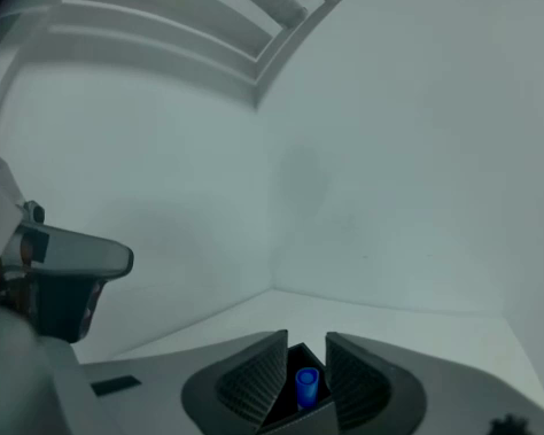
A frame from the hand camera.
The point at (272, 310) is how far from the camera?
=> 0.504 metres
The point at (300, 264) is how far from the camera?
=> 0.609 metres
The point at (432, 212) is how far from the camera?
=> 0.306 metres
The point at (209, 208) is how far from the camera?
=> 0.600 metres
The point at (412, 200) is how far from the camera?
=> 0.342 metres
The point at (343, 308) is how far from the camera?
=> 0.426 metres
Estimate depth: the point at (203, 108).
=> 0.612 metres
